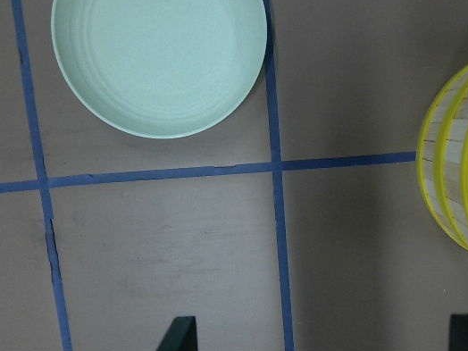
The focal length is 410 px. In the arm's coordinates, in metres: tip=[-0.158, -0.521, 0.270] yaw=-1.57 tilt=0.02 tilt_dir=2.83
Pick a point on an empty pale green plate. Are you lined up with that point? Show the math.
Empty pale green plate: pixel (162, 45)
Going straight down, the gripper lands at: (301, 199)
Error right in the picture ≈ -0.137 m
Error up in the picture ≈ 0.156 m
Picture right, in the arm's axes = (cos(yaw), sin(yaw)) = (cos(-1.57), sin(-1.57)) = (0.001, -1.000)
Picture up, in the arm's axes = (-sin(yaw), cos(yaw)) = (1.000, 0.001)
Move = error right × picture right + error up × picture up = -0.137 × (0.001, -1.000) + 0.156 × (1.000, 0.001) = (0.156, 0.137) m
Goal = tip + move = (-0.158, -0.521) + (0.156, 0.137) = (-0.002, -0.384) m
Distance to move = √(0.156² + 0.137²) = 0.208 m
Lined up (within 0.02 m)? 0.208 ≥ 0.02, so no
